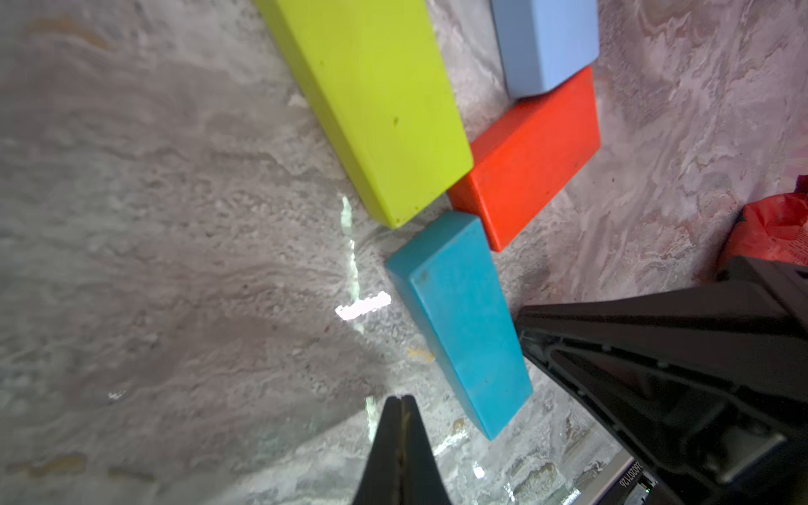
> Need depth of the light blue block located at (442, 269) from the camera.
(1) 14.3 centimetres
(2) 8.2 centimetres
2
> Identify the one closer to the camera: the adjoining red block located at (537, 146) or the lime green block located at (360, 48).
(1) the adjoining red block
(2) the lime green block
2
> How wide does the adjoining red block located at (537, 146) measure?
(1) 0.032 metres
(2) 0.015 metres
1
